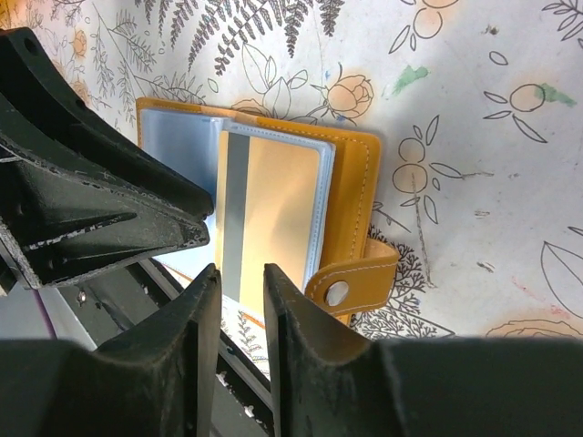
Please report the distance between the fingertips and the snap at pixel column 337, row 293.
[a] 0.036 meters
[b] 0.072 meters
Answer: [a]
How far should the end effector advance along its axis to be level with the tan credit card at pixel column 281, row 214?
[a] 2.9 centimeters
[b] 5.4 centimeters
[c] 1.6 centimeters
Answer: [a]
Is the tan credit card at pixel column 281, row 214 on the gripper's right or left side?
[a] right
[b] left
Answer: [a]
